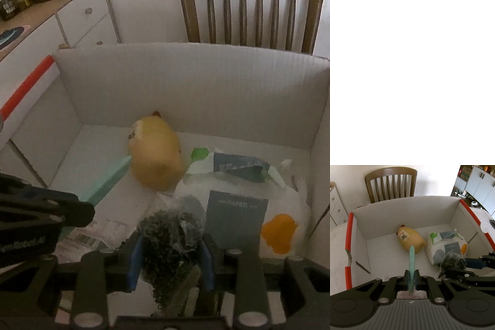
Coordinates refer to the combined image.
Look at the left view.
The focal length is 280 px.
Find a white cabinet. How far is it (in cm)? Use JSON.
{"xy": [47, 31], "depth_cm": 62.5}
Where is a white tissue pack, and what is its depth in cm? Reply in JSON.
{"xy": [238, 199], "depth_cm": 20.1}
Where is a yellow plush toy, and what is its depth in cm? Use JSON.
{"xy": [156, 155], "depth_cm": 23.8}
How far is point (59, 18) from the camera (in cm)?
65.4
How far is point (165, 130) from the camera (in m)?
0.253
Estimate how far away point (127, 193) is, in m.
0.269
